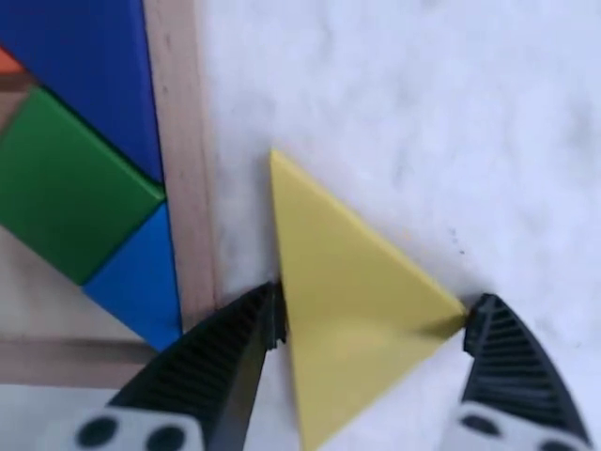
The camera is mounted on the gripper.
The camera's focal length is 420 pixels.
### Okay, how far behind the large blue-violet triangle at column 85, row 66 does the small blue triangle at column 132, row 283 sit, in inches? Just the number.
0.8

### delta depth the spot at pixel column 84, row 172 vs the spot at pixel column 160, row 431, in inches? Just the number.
0.9

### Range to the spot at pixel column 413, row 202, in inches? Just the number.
4.1

